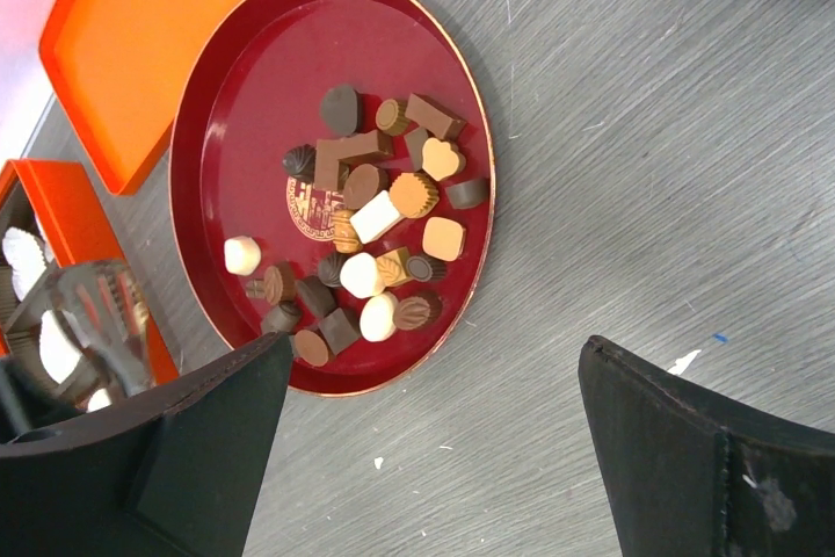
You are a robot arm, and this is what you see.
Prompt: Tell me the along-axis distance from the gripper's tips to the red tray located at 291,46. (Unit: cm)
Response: 30.2cm.

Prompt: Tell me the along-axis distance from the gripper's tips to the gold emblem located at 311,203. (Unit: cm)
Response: 21.5cm.

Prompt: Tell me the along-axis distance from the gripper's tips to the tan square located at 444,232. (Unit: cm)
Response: 15.3cm.

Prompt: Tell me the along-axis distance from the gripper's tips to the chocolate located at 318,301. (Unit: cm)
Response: 14.9cm.

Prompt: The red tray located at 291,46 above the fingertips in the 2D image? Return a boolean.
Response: True.

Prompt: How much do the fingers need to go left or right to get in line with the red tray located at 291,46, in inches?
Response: Left: 4.3in.

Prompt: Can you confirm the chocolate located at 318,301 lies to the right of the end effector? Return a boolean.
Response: False

